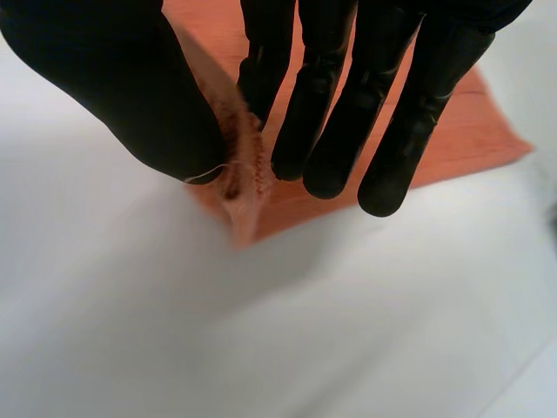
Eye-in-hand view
ok so the point at column 26, row 395 and the point at column 514, row 47, which one is further away from the camera in this shot
=> point at column 514, row 47
Identify whichever of the point at column 40, row 165 and the point at column 460, row 234 lies farther from the camera.
=> point at column 460, row 234
distance from camera to the point at column 394, row 333 in metres?
=> 0.216
